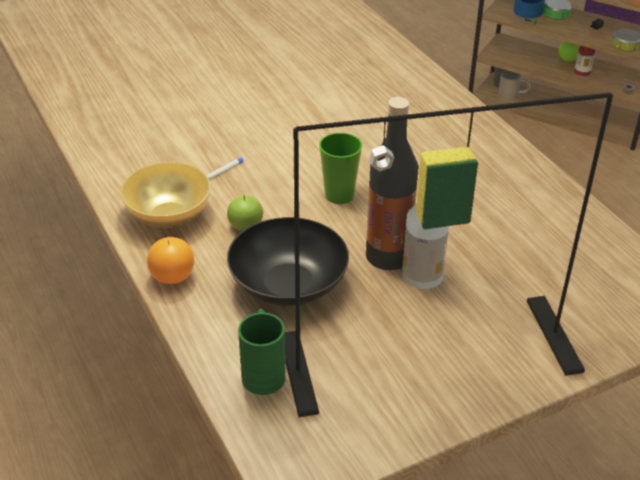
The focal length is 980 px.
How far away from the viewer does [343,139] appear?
68.11 inches

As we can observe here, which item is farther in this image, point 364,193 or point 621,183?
point 621,183

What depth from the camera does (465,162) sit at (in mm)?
1205

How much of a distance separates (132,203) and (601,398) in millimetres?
1237

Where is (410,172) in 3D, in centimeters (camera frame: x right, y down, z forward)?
(13.9, -10.3, 150.1)

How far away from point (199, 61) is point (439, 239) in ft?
2.766

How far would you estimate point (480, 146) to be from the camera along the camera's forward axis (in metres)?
1.889

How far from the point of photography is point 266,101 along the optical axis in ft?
6.575

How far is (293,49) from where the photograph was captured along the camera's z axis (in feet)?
7.104

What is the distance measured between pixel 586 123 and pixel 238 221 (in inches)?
72.73

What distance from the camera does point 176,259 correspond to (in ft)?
5.069

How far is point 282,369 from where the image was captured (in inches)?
55.24

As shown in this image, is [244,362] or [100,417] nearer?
[244,362]

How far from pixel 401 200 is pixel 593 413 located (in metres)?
1.016

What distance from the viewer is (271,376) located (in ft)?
4.565

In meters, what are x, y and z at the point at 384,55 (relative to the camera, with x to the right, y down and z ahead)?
(0.141, -0.404, 2.148)

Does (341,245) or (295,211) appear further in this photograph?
(341,245)
